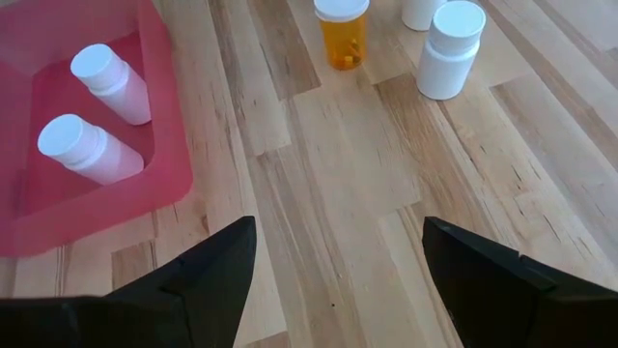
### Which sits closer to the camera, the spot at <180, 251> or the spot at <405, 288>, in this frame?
the spot at <405, 288>

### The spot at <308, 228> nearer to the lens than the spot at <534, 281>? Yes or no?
no

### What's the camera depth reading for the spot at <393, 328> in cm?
around 21.1 cm

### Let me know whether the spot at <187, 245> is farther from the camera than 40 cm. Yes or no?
no

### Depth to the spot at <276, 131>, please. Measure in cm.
around 28.7 cm

